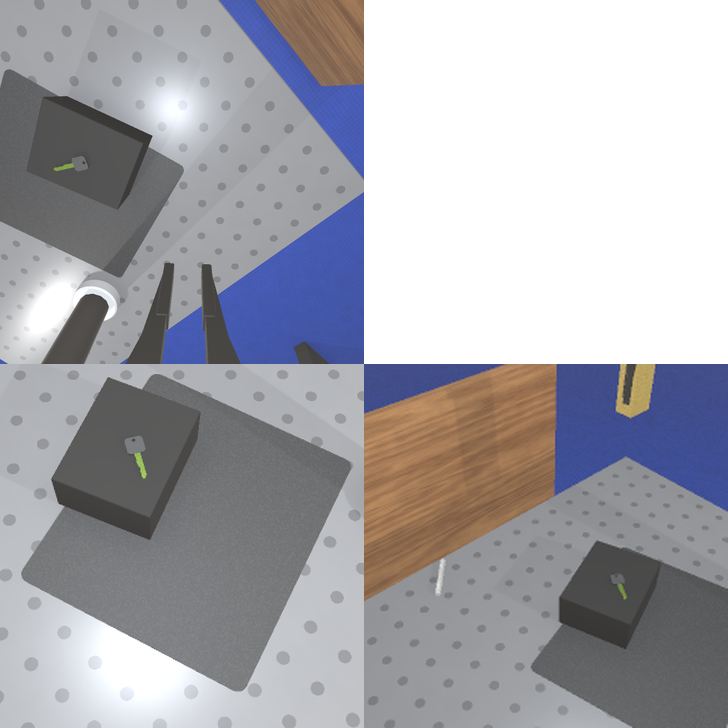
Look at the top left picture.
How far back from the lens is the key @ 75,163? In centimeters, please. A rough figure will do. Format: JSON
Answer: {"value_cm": 35}
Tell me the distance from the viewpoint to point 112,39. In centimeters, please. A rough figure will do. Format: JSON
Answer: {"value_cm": 35}
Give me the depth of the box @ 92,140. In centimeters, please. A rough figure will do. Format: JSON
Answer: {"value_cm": 34}
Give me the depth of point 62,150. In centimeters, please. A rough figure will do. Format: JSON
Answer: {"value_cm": 34}
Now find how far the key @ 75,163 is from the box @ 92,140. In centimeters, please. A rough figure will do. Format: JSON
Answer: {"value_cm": 4}
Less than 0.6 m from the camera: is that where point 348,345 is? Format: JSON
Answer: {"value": false}
